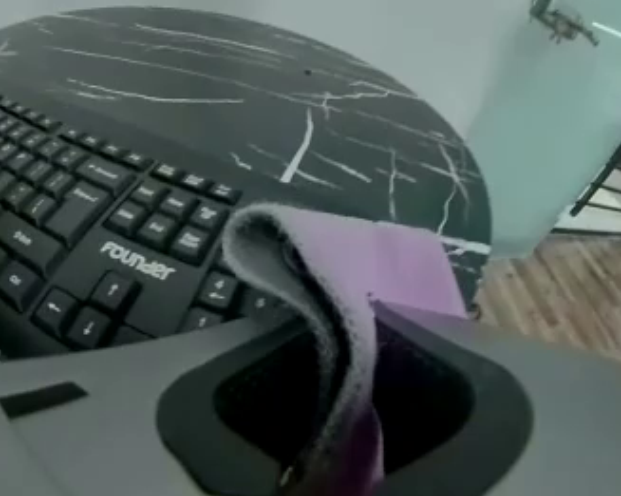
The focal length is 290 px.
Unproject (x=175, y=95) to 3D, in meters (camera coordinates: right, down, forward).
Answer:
(-0.149, -0.152, 0.264)

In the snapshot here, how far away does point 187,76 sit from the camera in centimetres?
29.6

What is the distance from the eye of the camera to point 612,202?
5.651ft

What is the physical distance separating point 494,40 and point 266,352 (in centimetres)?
94.4

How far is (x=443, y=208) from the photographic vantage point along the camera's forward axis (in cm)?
24.9

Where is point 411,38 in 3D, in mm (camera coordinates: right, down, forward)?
(260, -539, 586)

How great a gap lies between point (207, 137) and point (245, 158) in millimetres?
43

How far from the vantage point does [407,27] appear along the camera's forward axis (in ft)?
1.843

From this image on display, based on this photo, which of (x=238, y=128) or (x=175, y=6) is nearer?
(x=238, y=128)

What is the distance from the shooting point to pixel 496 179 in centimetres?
85.0

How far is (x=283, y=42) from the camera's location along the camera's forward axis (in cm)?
48.3

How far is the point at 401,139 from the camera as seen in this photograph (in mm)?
322

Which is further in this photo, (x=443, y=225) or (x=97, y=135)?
(x=443, y=225)

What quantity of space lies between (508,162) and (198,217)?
986mm

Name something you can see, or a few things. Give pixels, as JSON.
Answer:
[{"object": "lilac cloth", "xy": [348, 299]}]

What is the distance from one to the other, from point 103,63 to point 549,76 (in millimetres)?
995

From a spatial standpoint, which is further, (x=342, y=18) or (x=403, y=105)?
(x=342, y=18)

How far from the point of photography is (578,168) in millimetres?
854
